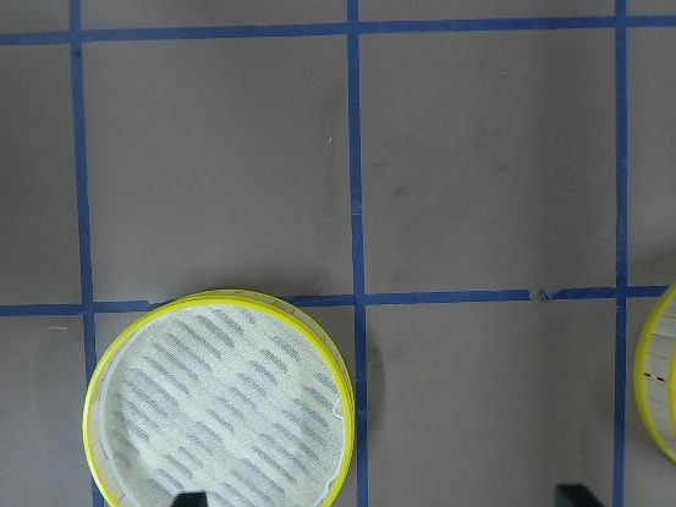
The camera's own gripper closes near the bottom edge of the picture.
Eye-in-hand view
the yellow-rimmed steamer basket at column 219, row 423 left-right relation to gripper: left
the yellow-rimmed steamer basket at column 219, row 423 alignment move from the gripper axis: left by 11 cm, down by 9 cm
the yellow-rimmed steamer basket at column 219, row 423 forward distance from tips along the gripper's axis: 33 cm
